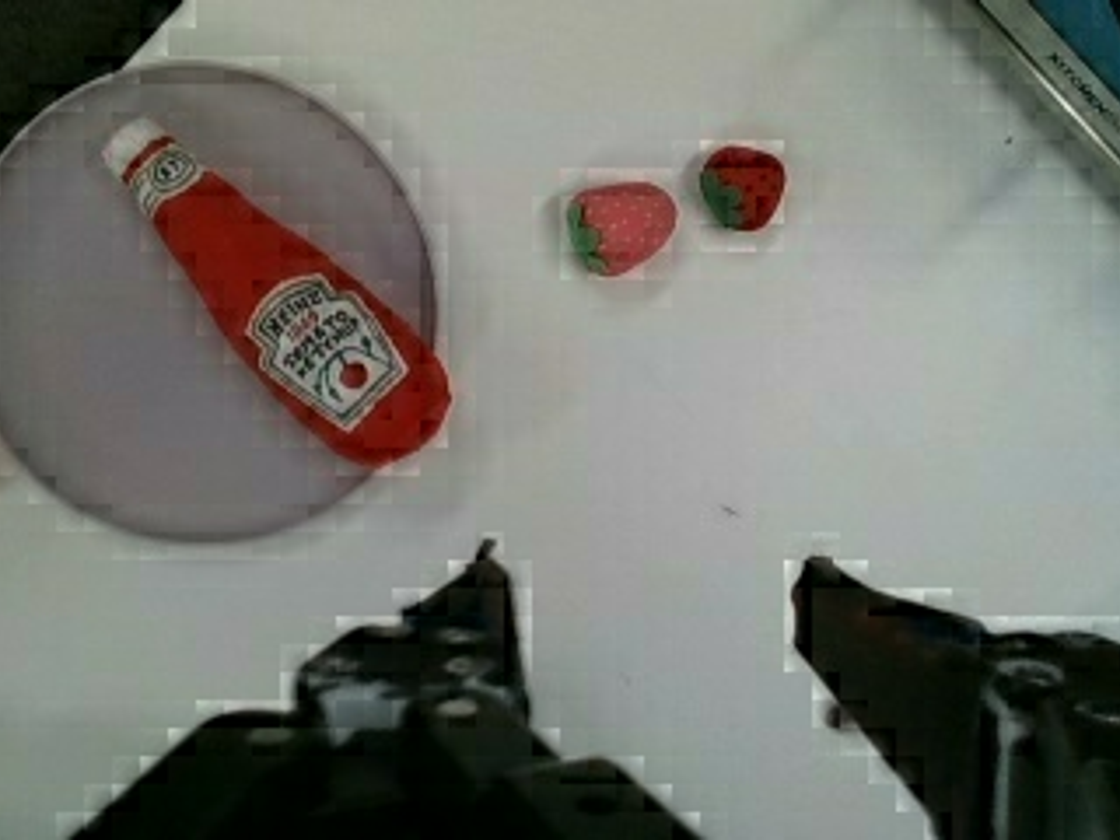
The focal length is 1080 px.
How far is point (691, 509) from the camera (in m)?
0.572
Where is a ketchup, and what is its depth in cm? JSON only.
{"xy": [337, 358], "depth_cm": 48.6}
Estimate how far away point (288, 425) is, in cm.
53.5
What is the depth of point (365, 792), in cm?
10.5
